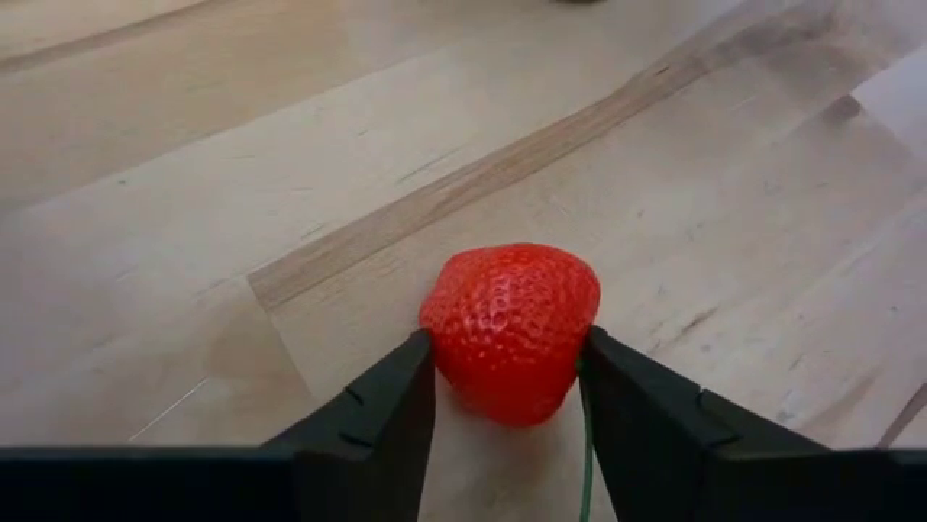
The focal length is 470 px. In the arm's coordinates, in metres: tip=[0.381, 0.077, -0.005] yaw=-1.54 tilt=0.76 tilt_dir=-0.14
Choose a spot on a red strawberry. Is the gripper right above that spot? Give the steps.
Red strawberry: at (510, 332)
Spot straight below the gripper: (510, 347)
Offset right in the picture ~ -0.004 m
Offset up in the picture ~ 0.000 m
Picture right, in the arm's axes = (cos(yaw), sin(yaw)) = (cos(-1.54), sin(-1.54)) = (0.031, -1.000)
Picture up, in the arm's axes = (-sin(yaw), cos(yaw)) = (1.000, 0.031)
Move = offset right * picture right + offset up * picture up = -0.004 * (0.031, -1.000) + 0.000 * (1.000, 0.031) = (0.000, 0.004) m
Target = tip + move = (0.381, 0.077) + (0.000, 0.004) = (0.381, 0.081) m
Length of the move = sqrt(0.000**2 + 0.004**2) = 0.004 m
Lined up (within 0.02 m)? 0.004 < 0.02, so yes
